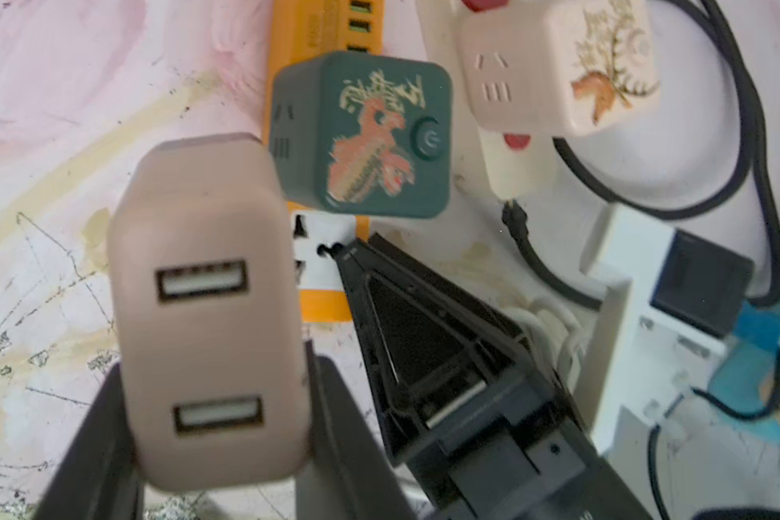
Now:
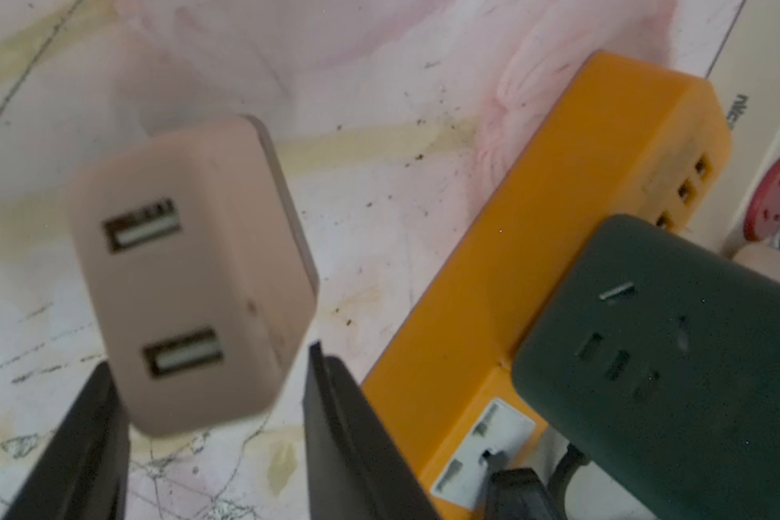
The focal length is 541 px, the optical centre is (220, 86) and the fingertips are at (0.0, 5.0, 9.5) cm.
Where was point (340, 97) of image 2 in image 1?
[109, 108]
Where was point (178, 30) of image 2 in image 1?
[1, 128]
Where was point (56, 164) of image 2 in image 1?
out of view
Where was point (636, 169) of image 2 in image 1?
[292, 38]
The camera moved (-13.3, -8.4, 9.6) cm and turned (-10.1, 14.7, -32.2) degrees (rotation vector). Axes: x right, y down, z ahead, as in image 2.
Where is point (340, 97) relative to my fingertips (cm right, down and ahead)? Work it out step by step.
In image 1: (109, 108)
Lens distortion: small
With the camera's turn undone = (109, 108) rotated by (10.1, -14.7, 32.2) degrees = (-9, -97)
Disparity in x = -9 - 340 = -349 px
Pixels from centre = -9 - 220 = -229 px
Depth = (focal length · move right - pixels from centre · move ahead) / disparity = (541 · (-13.3) - (-229) · 9.6) / (-349) = (-7195.3 - (-2198.4)) / (-349) = -4996.9 / (-349) = 14.3 cm
Right of the camera = (x - centre x) · depth / focal length = (340 - 220) · 14.3 / 541 = 3.2 cm
Down from the camera = (y - centre y) · depth / focal length = (97 - 86) · 14.3 / 541 = 0.3 cm
From the fingertips = (right, down, depth) - fingertips = (3.2, 0.3, 14.3) - (0.0, 5.0, 9.5) = (3.2, -4.7, 4.8) cm
If I closed now, would that point be between the fingertips? no
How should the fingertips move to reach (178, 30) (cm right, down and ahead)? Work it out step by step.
In image 1: (1, 128)
Lens distortion: small
With the camera's turn undone = (1, 128) rotated by (10.1, -14.7, 32.2) degrees = (-141, -153)
Disparity in x = -141 - 178 = -319 px
Pixels from centre = -141 - 220 = -361 px
Depth = (focal length · move right - pixels from centre · move ahead) / disparity = (541 · (-13.3) - (-361) · 9.6) / (-319) = (-7195.3 - (-3465.6)) / (-319) = -3729.7 / (-319) = 11.7 cm
Right of the camera = (x - centre x) · depth / focal length = (178 - 220) · 11.7 / 541 = -0.9 cm
Down from the camera = (y - centre y) · depth / focal length = (30 - 86) · 11.7 / 541 = -1.2 cm
From the fingertips = (right, down, depth) - fingertips = (-0.9, -1.2, 11.7) - (0.0, 5.0, 9.5) = (-0.9, -6.2, 2.2) cm
If I closed now, would that point be between the fingertips? no
